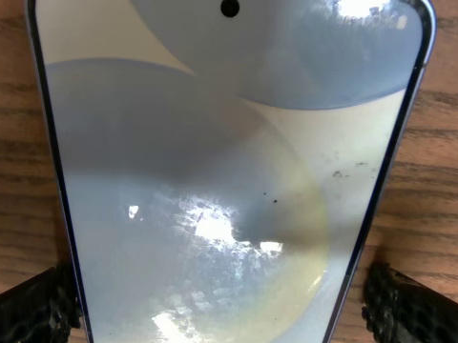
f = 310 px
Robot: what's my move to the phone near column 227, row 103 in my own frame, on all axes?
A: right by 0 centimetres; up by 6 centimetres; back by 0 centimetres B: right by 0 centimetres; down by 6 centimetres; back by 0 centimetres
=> A
